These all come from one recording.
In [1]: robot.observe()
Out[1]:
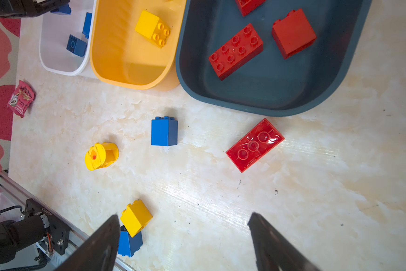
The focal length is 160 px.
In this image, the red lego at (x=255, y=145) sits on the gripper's right.
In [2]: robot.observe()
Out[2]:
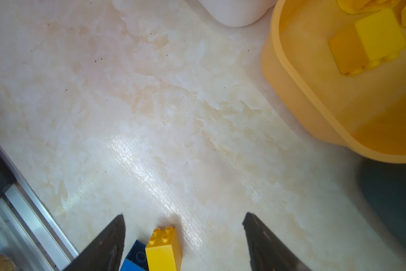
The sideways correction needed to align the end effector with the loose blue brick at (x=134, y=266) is 5.7cm to the left.
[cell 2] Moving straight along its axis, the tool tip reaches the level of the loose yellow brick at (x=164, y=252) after 3.8cm.
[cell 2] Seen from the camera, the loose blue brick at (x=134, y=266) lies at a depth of 17.8cm.
